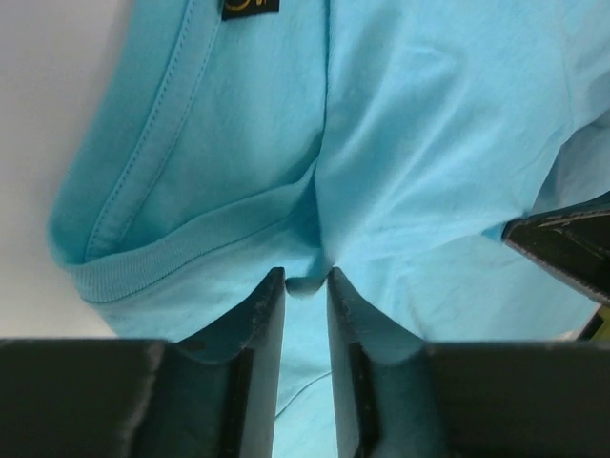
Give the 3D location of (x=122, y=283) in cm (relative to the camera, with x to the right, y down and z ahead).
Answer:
(-5.9, 1.6, 11.8)

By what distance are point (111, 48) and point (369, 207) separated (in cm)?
10.7

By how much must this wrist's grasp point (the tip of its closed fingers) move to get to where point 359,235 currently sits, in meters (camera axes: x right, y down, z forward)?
(0.025, -0.016, 0.020)

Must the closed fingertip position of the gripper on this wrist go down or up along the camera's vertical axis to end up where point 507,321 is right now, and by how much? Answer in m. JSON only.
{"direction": "down", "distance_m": 0.068}

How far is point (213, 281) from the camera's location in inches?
5.63

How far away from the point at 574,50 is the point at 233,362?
245 mm

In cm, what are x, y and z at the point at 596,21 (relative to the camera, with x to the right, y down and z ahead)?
(15.5, -11.3, 19.9)

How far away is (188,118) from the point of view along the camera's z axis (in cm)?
11.2

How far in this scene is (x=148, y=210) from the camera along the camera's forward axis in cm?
11.8

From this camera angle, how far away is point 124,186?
111 mm

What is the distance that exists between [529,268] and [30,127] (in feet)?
1.172

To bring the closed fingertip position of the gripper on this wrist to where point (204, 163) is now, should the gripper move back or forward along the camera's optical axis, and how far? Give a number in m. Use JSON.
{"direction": "back", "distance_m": 0.028}

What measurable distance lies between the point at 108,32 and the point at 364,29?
0.083 meters

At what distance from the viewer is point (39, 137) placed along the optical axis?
0.314ft

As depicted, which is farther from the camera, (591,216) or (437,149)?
(591,216)

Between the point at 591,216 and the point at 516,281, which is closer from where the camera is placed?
the point at 591,216

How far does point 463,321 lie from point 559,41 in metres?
0.202

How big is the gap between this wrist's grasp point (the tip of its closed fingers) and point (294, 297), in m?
0.027

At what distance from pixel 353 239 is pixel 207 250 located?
65mm

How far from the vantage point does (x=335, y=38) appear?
0.126 metres

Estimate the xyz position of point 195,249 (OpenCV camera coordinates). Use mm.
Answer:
(-40, 6, 132)

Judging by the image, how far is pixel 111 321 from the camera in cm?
12.6

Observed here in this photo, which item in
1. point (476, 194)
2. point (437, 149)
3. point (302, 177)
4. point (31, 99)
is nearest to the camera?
point (31, 99)

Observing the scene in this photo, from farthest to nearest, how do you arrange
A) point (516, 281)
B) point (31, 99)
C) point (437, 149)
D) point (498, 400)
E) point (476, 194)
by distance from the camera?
point (516, 281) → point (476, 194) → point (437, 149) → point (31, 99) → point (498, 400)

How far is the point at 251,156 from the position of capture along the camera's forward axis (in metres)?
0.129

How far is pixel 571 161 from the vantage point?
0.267 m

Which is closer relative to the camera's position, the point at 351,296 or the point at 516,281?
the point at 351,296
